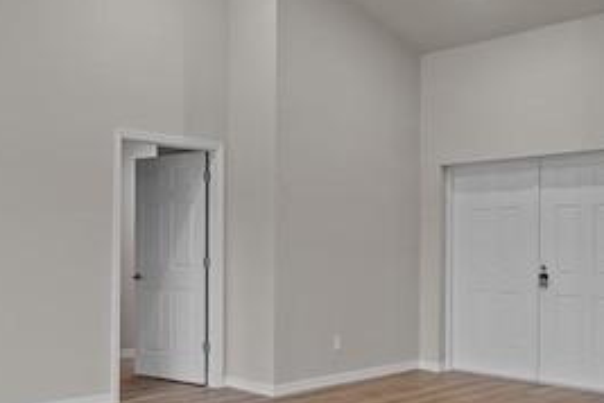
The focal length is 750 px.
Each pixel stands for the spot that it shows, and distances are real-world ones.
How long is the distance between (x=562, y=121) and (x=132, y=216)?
4893 millimetres

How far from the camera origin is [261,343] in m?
6.23

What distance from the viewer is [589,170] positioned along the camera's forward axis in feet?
21.3

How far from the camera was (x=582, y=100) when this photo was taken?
6.38 metres

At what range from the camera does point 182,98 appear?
6.37 m

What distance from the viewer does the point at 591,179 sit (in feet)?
21.3

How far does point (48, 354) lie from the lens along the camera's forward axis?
5533 mm

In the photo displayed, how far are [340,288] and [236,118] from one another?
1.74 meters

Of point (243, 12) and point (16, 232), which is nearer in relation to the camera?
point (16, 232)

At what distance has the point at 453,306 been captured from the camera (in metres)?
7.42

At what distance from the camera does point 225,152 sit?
6.63 metres

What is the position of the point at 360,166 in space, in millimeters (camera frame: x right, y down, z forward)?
(557, -312, 6971)

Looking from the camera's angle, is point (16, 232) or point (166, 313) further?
point (166, 313)

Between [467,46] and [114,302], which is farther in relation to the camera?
[467,46]

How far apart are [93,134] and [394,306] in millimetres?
3205

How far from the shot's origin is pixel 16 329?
17.7 feet

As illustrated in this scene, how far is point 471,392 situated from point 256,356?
6.07 ft

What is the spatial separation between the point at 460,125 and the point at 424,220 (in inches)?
39.5

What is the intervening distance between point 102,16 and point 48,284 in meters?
2.06

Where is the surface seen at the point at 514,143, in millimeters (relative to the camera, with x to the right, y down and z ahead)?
(1963, -520, 6849)

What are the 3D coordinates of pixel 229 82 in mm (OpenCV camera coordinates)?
(-615, -1019, 6687)
